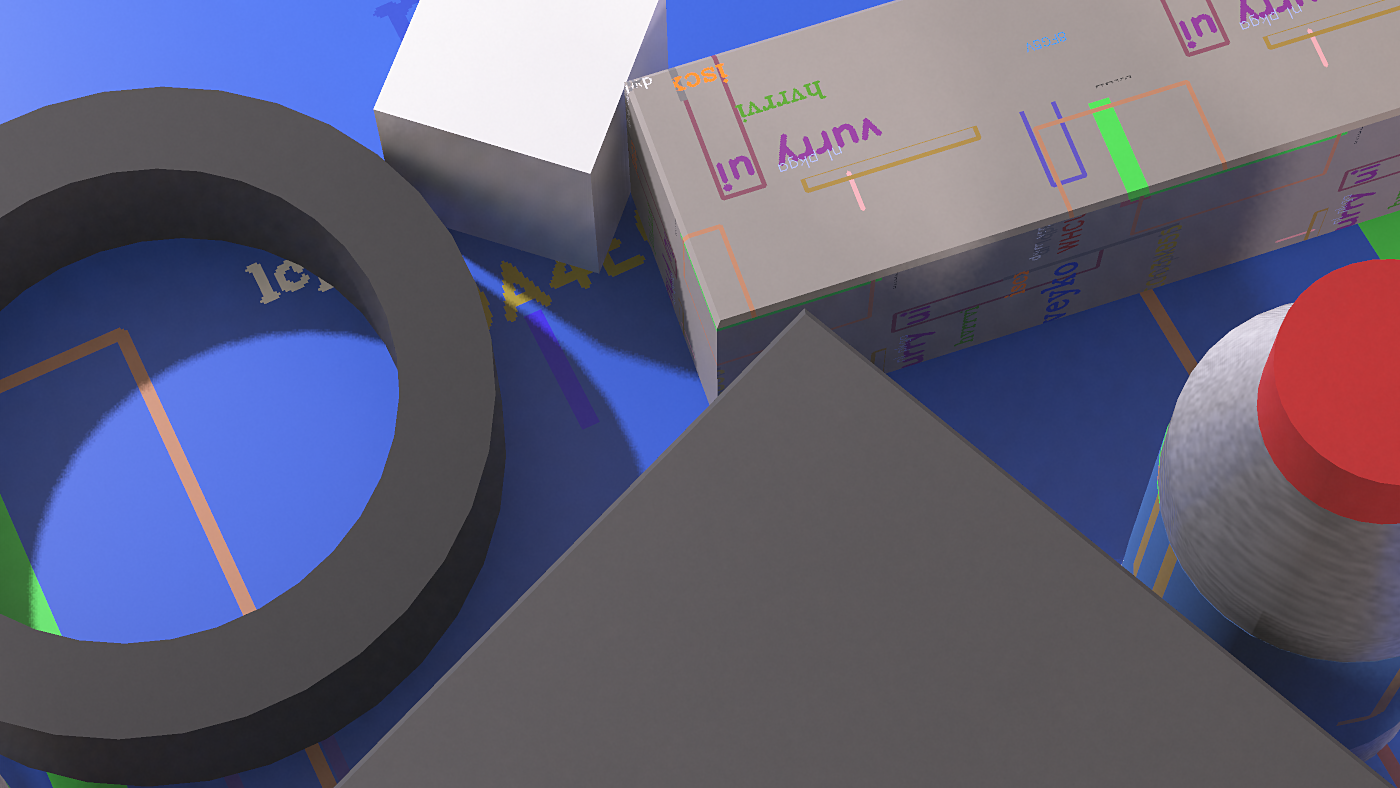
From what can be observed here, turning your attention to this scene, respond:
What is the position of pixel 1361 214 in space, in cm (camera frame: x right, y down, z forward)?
(10.4, -2.8, 49.0)

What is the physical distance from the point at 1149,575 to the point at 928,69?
0.086 m

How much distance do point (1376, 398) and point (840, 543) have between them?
0.220ft

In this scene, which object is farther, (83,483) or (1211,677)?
(83,483)

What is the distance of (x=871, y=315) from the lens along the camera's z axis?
1.512ft

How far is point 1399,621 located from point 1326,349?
4.0 cm

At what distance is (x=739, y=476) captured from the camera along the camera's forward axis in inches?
15.11

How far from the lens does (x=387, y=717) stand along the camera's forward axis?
0.463m

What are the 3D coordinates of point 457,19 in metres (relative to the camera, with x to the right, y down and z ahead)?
(-0.037, -0.057, 0.470)

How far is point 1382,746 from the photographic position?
18.02 inches

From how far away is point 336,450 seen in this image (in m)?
0.480

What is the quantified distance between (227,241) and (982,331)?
4.75 inches

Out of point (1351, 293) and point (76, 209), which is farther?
point (76, 209)

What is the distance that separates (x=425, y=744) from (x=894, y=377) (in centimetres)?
13.7

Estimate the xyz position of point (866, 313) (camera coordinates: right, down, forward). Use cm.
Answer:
(2.5, -1.2, 46.0)

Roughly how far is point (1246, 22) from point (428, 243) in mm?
127

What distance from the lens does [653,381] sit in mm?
484

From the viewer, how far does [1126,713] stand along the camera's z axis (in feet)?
1.219

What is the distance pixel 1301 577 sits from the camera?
391 mm

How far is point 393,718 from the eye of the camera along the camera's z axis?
46.3cm
